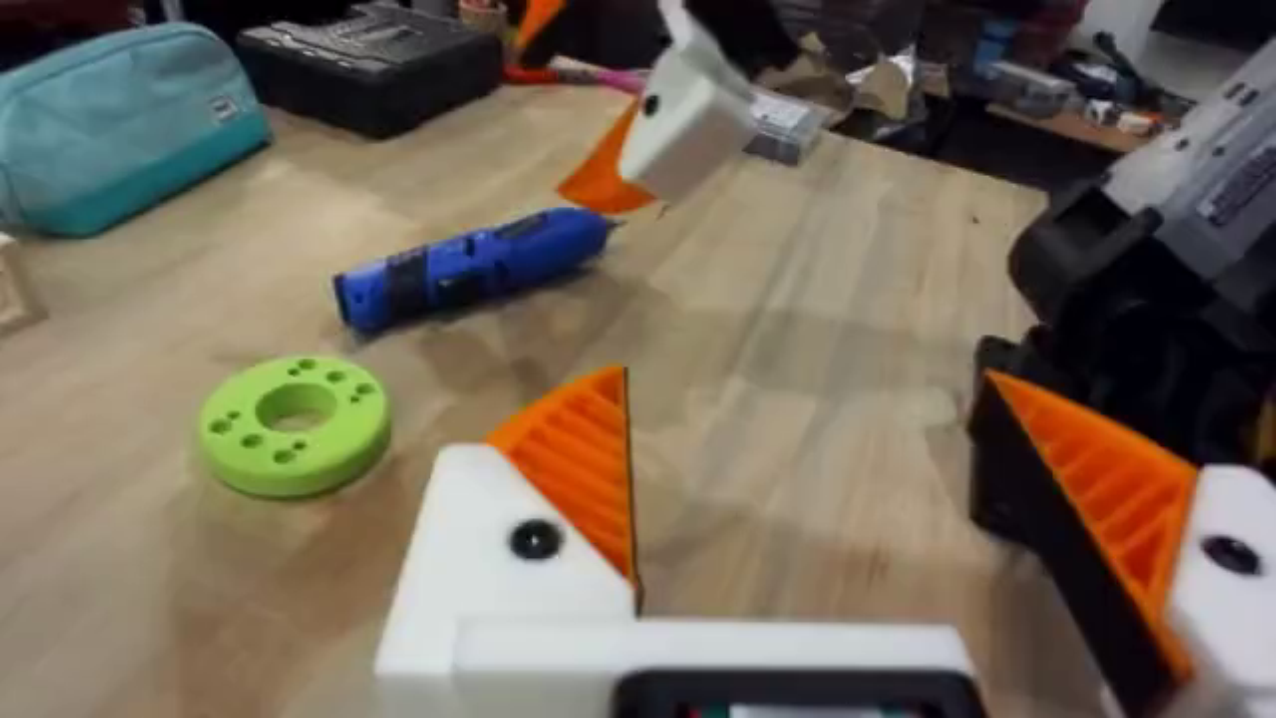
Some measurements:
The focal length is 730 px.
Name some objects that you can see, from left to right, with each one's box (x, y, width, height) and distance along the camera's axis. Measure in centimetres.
1. teal pencil case: [0, 22, 271, 215]; 49.2 cm
2. green round disc: [199, 357, 192, 142]; 38.1 cm
3. black plastic case: [237, 4, 265, 136]; 65.7 cm
4. blue electric screwdriver: [333, 207, 285, 126]; 47.4 cm

